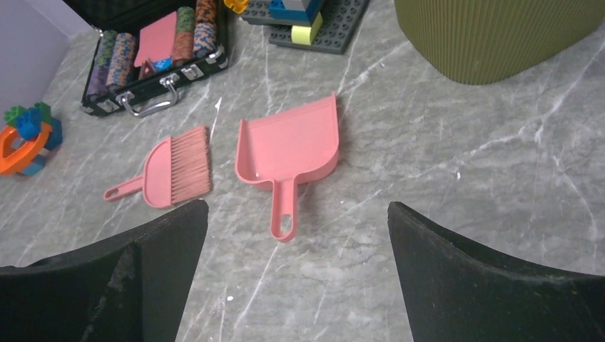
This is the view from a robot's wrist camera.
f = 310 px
Q: How far into the scene is pixel (442,158), counting from the camera? In cm, please. Format: JSON
A: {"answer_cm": 34.4}
Q: depth from camera for pixel (481,141)
In cm, please. Format: JSON
A: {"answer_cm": 33.8}
Q: How long would a straight line from pixel (442,158) to pixel (26,199) be? In cm, please. Format: JSON
A: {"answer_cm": 71.1}
Q: How far is pixel (392,323) from pixel (481,141)? In cm, please. Format: JSON
A: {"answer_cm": 21.4}
Q: Work out how far pixel (548,132) is from the camera's viewpoint. In cm, please. Format: JSON
A: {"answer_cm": 31.9}
